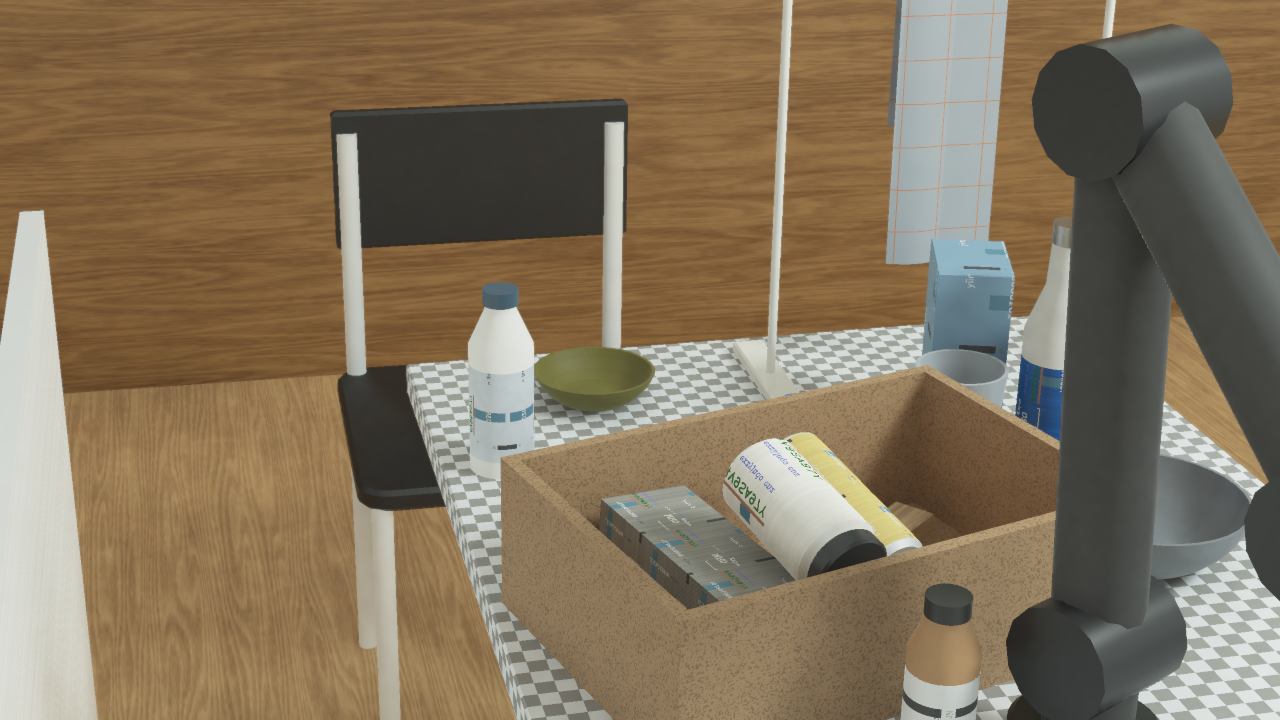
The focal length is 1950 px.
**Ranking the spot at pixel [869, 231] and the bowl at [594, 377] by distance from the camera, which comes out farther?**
In this photo, of the spot at pixel [869, 231] and the bowl at [594, 377], the more distant one is the spot at pixel [869, 231].

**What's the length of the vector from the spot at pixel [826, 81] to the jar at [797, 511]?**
The straight-line distance between the spot at pixel [826, 81] and the jar at [797, 511] is 2.78 metres.

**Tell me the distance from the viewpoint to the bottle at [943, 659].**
The estimated depth of the bottle at [943, 659] from the camera is 1.21 metres.

